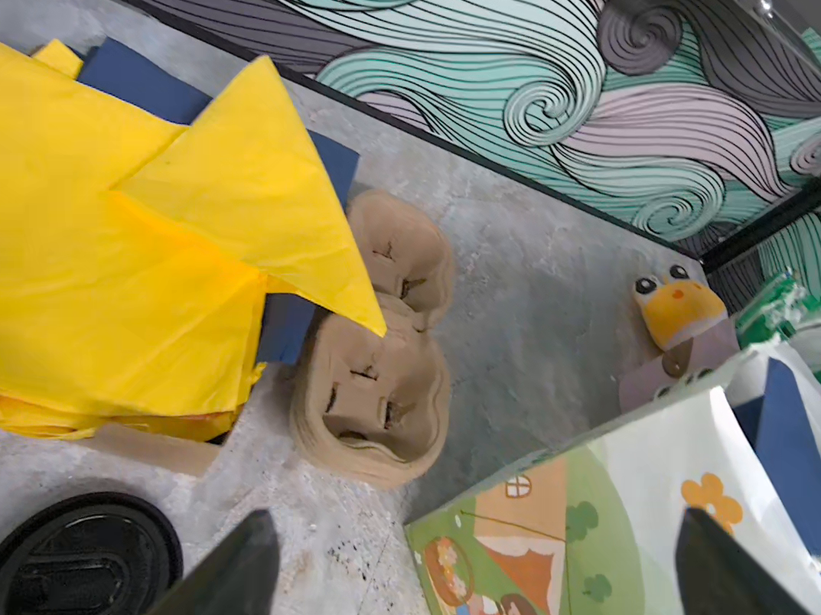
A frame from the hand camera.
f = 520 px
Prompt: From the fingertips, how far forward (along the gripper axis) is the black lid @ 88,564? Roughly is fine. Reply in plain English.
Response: Along where the gripper points, the separation between its tips and the black lid @ 88,564 is 10 cm.

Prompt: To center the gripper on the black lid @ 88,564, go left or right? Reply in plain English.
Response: From the hand's current position, the black lid @ 88,564 is to the left.

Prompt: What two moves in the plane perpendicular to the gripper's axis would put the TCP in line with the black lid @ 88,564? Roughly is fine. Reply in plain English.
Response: To line the gripper up with the black lid @ 88,564 in its own frame, it should move 19 cm left and 16 cm down.

